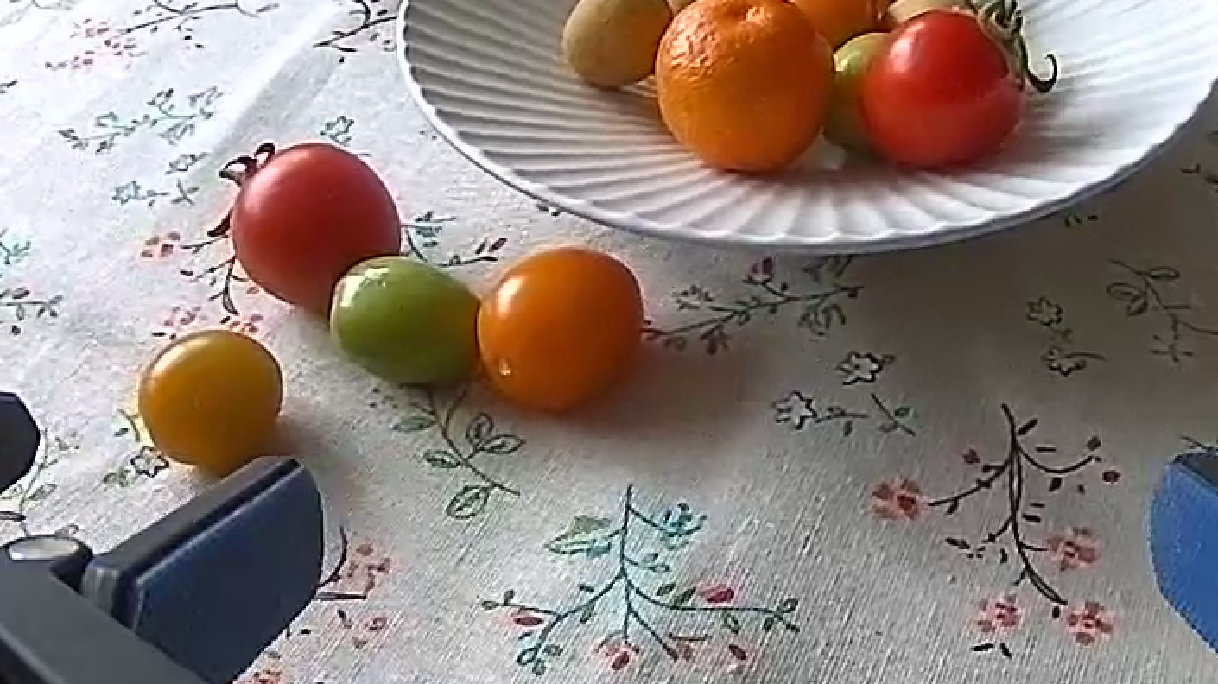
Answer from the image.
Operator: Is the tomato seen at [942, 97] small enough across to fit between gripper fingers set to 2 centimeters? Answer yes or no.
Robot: no
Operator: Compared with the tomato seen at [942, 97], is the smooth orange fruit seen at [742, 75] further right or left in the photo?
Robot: left
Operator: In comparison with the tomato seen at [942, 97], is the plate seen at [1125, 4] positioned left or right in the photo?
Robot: right
